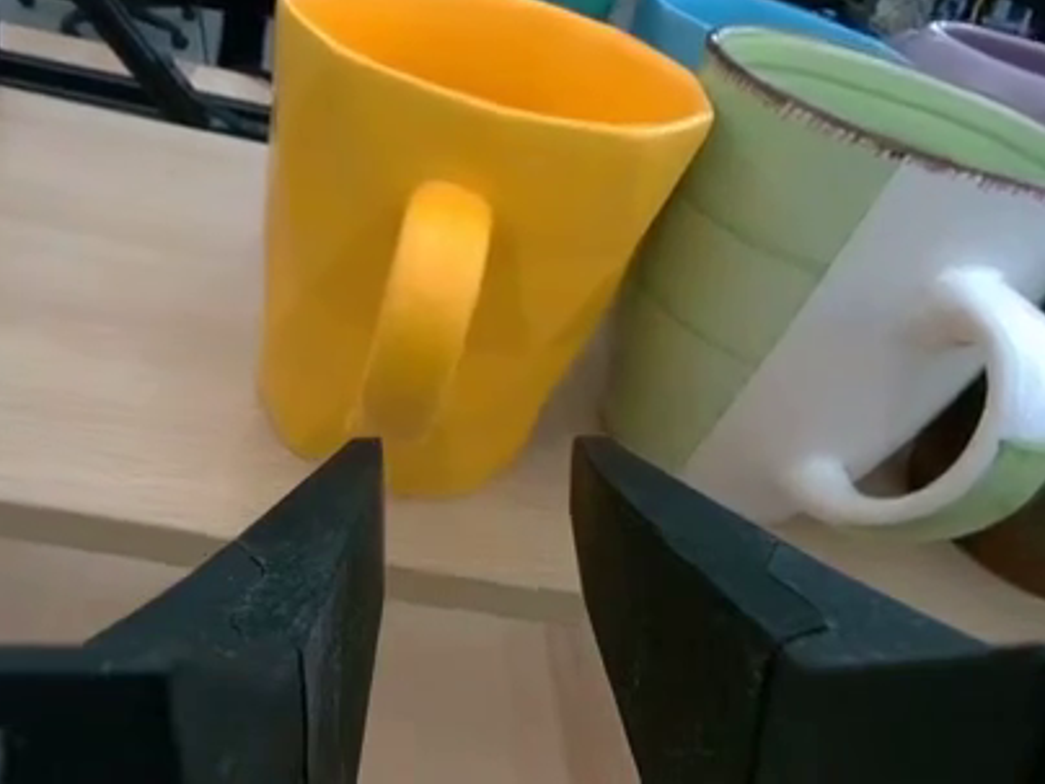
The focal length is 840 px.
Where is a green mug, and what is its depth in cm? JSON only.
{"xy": [875, 223], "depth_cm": 15.1}
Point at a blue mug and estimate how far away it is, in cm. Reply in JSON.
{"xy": [681, 21], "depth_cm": 23.0}
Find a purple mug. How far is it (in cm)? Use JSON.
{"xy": [986, 60], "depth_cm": 23.9}
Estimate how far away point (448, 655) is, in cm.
33.2
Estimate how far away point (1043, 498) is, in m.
0.19
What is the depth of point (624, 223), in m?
0.15
